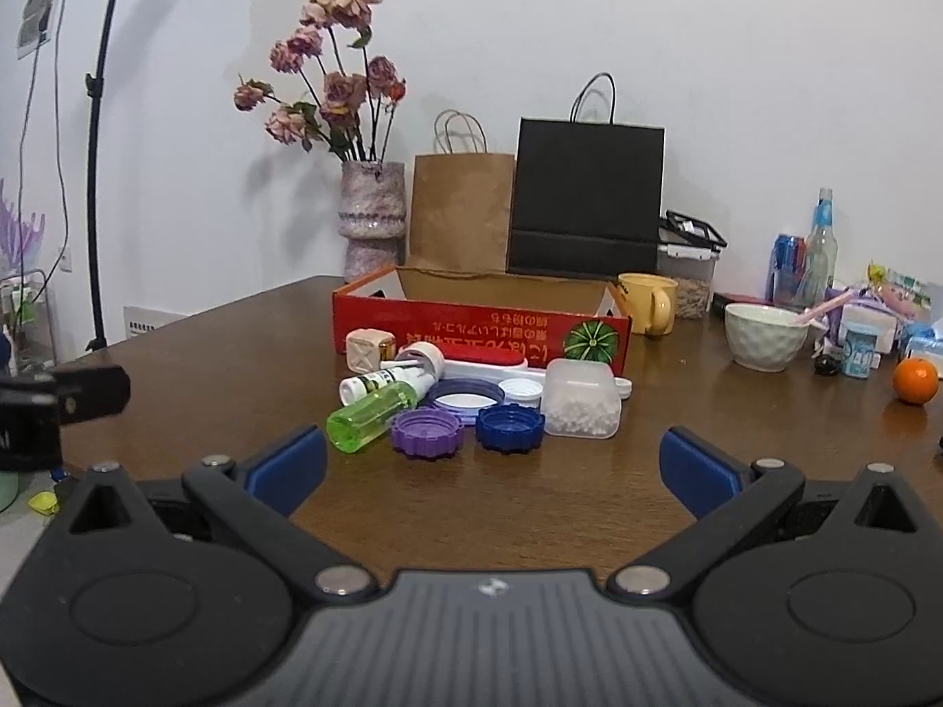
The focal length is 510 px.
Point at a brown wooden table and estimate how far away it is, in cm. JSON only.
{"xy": [563, 508], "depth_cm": 30.8}
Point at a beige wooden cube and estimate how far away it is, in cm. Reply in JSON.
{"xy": [369, 352], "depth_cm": 49.9}
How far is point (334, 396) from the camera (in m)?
0.45
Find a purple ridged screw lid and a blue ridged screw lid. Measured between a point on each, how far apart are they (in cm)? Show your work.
Purple ridged screw lid: pixel (427, 433), depth ≈ 35.8 cm
Blue ridged screw lid: pixel (509, 427), depth ≈ 37.1 cm
Offset across the image ≈ 5.9 cm
Depth offset = 37.1 − 35.8 = 1.3 cm
Total distance = √(offset across the image² + depth offset²) = √(5.9² + 1.3²) = 6.0 cm
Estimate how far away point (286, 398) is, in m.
0.44
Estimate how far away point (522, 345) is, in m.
0.53
